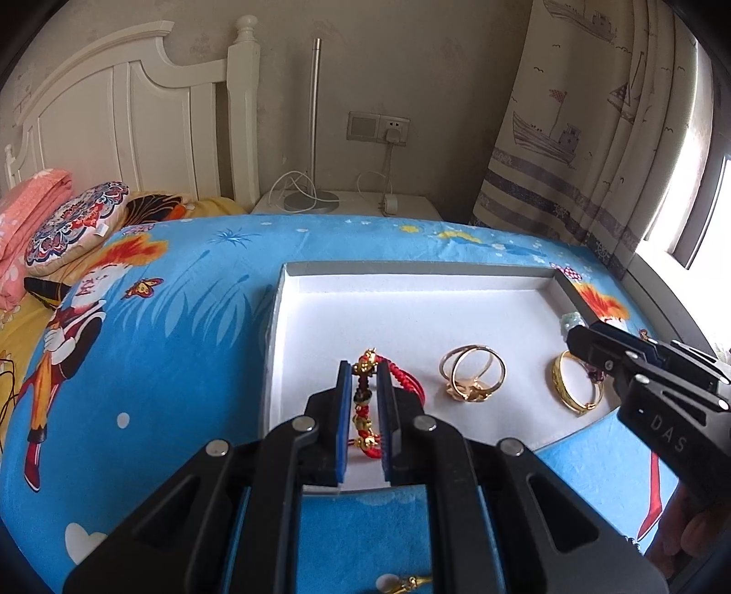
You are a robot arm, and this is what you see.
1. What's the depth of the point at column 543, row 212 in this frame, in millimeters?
Roughly 521 mm from the viewpoint.
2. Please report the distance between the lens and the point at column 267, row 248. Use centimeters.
Maybe 27.6 cm.
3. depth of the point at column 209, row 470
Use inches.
Maybe 2.0 in.
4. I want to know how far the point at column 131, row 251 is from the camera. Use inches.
Maybe 10.0 in.
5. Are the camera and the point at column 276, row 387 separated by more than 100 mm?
yes
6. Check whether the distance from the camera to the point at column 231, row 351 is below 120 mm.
no
